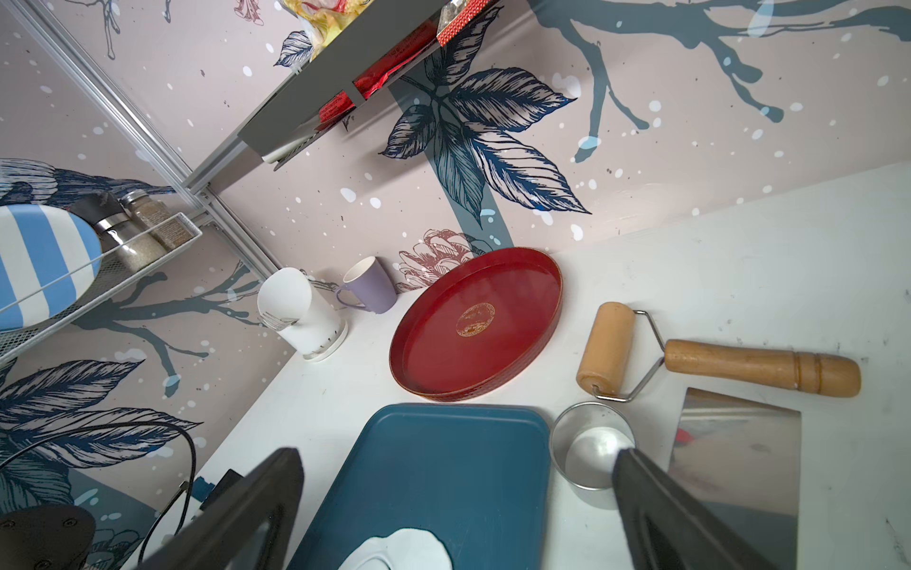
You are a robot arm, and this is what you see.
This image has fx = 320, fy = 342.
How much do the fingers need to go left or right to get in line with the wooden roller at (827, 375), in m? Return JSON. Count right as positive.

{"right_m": 0.264}

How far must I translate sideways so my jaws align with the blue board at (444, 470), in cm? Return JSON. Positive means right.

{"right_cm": -1.6}

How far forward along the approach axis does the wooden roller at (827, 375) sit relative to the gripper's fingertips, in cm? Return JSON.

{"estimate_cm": 11.6}

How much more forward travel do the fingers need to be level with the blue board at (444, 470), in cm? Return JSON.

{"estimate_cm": 16.2}

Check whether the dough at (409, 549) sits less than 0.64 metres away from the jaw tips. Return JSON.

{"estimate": true}

